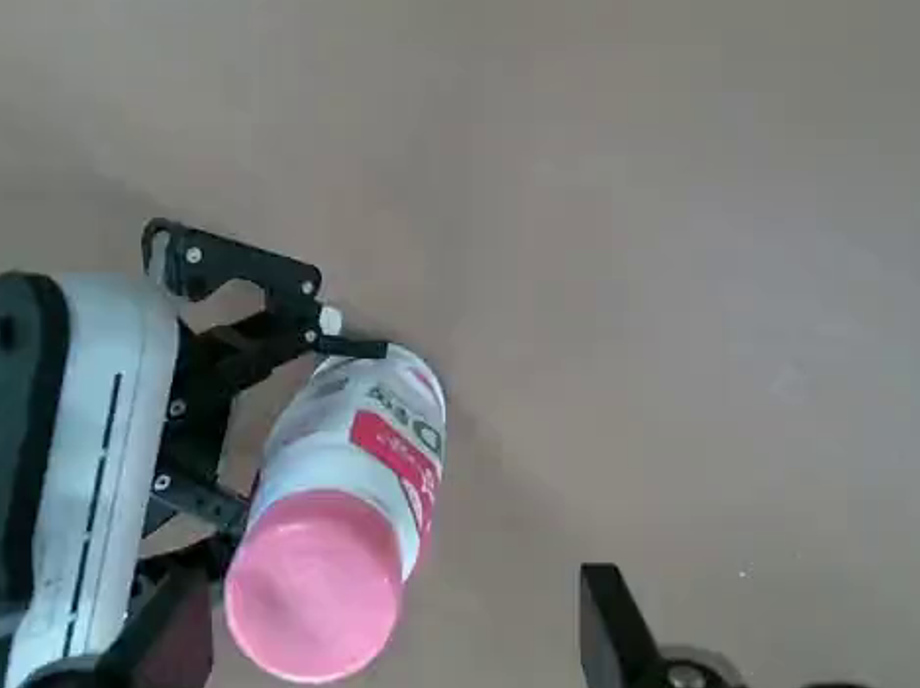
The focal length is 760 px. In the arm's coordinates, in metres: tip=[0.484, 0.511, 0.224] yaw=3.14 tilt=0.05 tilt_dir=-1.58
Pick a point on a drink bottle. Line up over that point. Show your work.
Drink bottle: at (371, 447)
Where the gripper would land: (405, 544)
Offset right in the image ≈ -0.010 m
Offset up in the image ≈ 0.015 m
Image right, in the arm's axes = (cos(yaw), sin(yaw)) = (cos(3.14), sin(3.14)) = (-1.000, 0.002)
Image up, in the arm's axes = (-sin(yaw), cos(yaw)) = (-0.002, -1.000)
Move = offset right × image right + offset up × image up = -0.010 × (-1.000, 0.002) + 0.015 × (-0.002, -1.000) = (0.010, -0.015) m
New position = tip + move = (0.484, 0.511) + (0.010, -0.015) = (0.494, 0.496) m
Distance to move = √(0.010² + (-0.015)²) = 0.018 m
Lined up before the move (within 0.02 m)? 0.018 < 0.02, so yes
